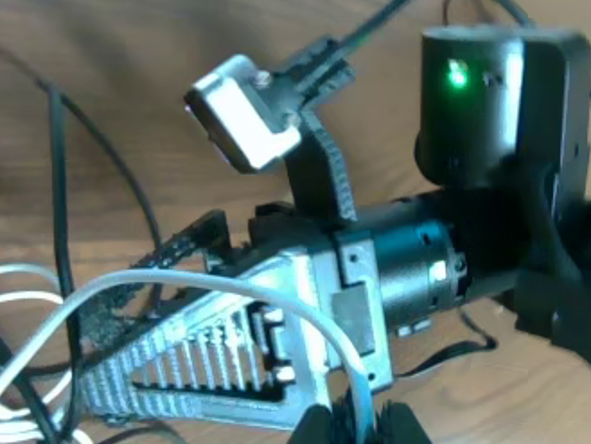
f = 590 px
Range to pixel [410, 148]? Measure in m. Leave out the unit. 0.664
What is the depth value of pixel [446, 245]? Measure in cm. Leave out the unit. 24.1
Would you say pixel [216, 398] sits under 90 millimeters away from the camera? no
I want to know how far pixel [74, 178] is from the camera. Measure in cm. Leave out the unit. 39.6
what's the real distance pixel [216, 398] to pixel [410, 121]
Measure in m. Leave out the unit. 0.539
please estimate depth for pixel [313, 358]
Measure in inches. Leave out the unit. 7.5
